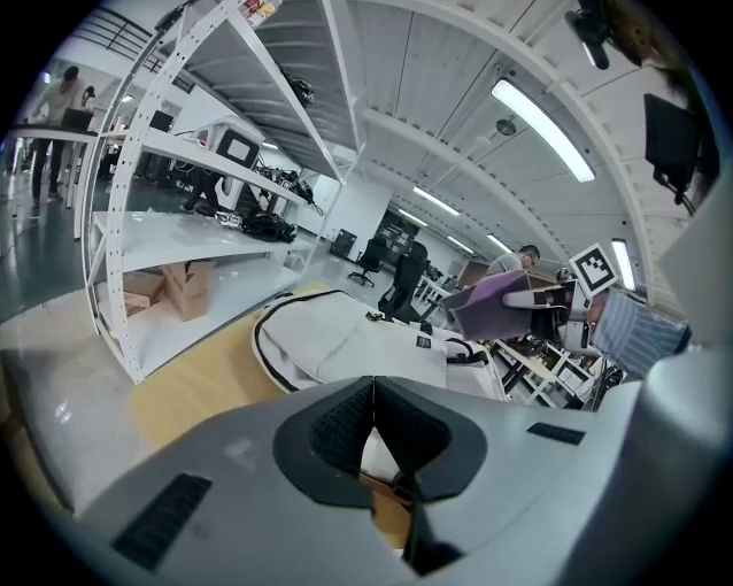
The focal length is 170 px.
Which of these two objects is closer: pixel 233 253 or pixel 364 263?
pixel 233 253

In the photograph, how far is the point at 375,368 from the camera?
0.230m

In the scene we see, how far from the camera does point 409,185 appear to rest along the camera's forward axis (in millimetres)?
4118

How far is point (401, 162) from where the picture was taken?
3.355 m

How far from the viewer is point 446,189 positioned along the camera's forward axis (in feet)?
11.362

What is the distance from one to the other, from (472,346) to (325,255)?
4.781 m

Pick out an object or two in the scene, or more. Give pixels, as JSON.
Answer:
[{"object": "white shelving rack", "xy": [171, 229]}]

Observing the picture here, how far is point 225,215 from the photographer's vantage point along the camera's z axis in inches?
36.98

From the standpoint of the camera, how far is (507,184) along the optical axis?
2.123 m

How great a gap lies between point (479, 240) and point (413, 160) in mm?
3185

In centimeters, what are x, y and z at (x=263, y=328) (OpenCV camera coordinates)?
(-15.9, 5.4, 24.6)

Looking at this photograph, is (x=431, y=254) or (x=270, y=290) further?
(x=431, y=254)

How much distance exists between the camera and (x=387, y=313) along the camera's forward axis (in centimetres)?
176.4

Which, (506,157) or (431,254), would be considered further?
(431,254)

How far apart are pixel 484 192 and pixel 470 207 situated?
3.095ft

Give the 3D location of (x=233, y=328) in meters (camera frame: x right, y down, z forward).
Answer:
(-0.239, 0.063, 0.268)

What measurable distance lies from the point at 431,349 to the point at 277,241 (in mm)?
1389

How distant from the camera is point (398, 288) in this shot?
1.762m
